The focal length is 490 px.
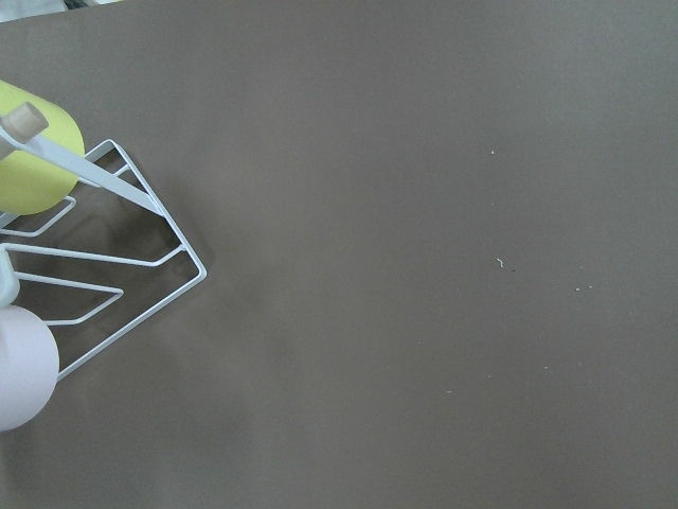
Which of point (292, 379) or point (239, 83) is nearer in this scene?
point (292, 379)

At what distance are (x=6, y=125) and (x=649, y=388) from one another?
42.9 cm

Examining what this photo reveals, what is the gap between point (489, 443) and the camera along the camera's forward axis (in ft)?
1.180

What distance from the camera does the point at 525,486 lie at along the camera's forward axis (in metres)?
0.356

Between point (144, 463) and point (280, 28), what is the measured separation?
0.353 metres

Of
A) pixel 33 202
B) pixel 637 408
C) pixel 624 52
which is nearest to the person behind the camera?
pixel 33 202

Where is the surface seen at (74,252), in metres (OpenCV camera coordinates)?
(-0.181, -0.003, 0.337)

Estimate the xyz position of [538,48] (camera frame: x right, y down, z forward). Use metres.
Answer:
(0.159, -0.167, 0.392)

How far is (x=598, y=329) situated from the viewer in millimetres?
367

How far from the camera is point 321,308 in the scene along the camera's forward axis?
374 mm

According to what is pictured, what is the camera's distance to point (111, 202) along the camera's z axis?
385mm

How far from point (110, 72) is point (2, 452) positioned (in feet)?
1.001

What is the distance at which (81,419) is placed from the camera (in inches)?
14.52

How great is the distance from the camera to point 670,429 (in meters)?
0.358

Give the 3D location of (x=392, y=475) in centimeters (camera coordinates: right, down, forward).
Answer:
(3.9, 15.9, 35.9)

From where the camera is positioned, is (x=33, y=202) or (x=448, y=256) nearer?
(x=33, y=202)

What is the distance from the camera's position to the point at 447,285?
0.373 m

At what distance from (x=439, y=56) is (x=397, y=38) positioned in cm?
3.6

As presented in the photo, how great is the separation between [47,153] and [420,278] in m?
0.253

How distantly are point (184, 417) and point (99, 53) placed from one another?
11.73 inches

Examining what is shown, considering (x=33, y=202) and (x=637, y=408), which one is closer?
(x=33, y=202)

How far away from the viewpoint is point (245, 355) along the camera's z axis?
371 mm

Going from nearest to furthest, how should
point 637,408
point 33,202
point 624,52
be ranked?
point 33,202 < point 637,408 < point 624,52
